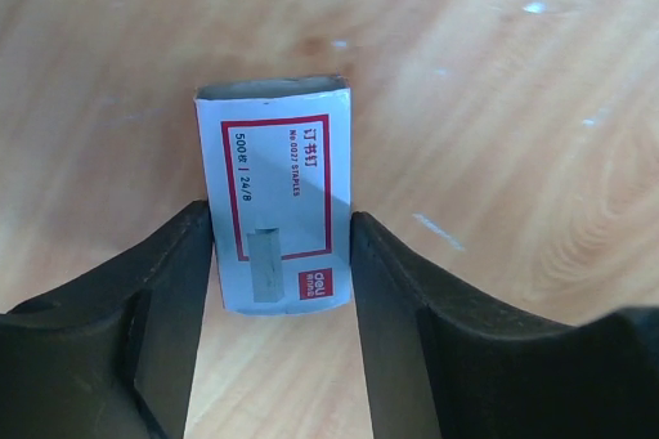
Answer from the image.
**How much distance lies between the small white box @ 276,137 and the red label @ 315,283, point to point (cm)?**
4.8

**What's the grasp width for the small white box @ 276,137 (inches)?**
1.4

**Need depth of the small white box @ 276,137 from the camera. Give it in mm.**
124

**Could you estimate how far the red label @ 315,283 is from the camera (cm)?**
14.5

